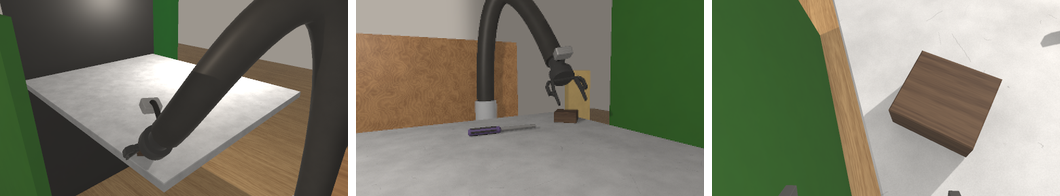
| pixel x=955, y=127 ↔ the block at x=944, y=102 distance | 0.017 m. |
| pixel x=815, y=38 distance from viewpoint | 1.274 m. |
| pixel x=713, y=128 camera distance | 0.380 m. |
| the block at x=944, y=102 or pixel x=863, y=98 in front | The block at x=944, y=102. |
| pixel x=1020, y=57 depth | 0.188 m. |
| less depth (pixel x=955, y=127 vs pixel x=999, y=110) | Pixel x=955, y=127. |
